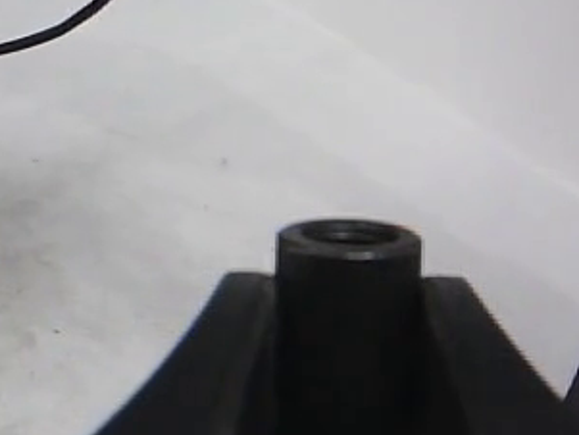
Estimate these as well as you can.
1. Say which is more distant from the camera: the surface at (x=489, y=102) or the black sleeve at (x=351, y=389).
The surface at (x=489, y=102).
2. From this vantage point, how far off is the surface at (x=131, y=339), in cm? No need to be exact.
45 cm.
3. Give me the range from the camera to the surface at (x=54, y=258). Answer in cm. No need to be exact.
48 cm.
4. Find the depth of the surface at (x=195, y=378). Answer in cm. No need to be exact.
9 cm.
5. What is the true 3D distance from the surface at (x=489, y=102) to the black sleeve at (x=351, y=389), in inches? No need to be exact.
28 in.
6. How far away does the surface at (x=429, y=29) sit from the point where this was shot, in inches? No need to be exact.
31 in.
